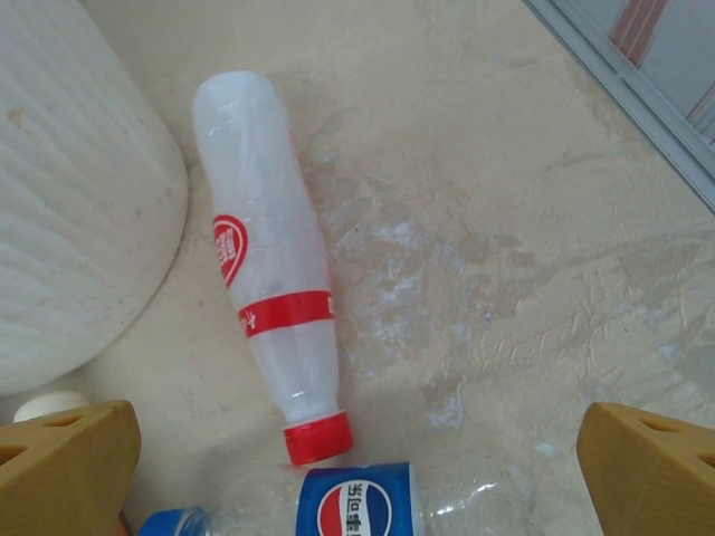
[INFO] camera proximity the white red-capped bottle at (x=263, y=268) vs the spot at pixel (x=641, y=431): spot at pixel (x=641, y=431)
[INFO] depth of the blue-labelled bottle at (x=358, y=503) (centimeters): 15.6
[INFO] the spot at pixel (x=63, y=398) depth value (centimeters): 22.3
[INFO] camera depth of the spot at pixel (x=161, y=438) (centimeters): 23.2
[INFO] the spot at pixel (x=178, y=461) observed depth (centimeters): 22.6
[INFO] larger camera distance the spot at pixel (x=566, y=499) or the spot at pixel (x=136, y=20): spot at pixel (x=136, y=20)
